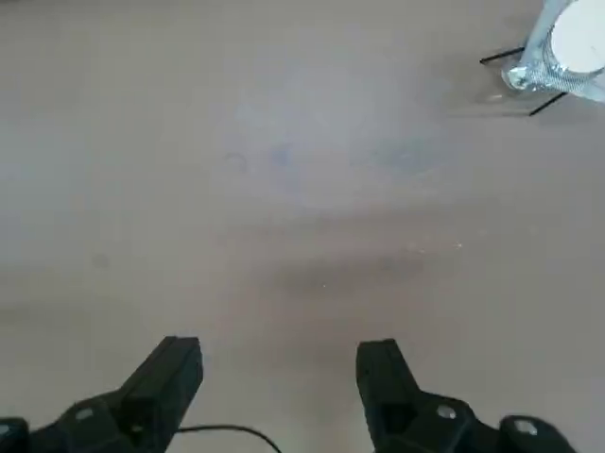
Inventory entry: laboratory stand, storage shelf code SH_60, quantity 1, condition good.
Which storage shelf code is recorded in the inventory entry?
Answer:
SH_60
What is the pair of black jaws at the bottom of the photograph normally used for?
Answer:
Grasping and holding objects
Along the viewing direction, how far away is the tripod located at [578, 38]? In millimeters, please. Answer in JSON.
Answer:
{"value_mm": 427}
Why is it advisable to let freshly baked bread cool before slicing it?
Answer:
Cooling allows the interior of the bread to set, so that it slices cleanly rather than becoming gummy.
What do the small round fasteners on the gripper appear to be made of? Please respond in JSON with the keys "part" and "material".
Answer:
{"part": "fasteners", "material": "metal"}
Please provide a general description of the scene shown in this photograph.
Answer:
The photograph looks down on a mostly empty, pale surface with faint marks and smudges. Two black gripper fingers and a thin dark cable are visible along the bottom edge. In the upper right corner, there is a partly visible object with a round white top, a shiny translucent or silvery body and thin dark legs.
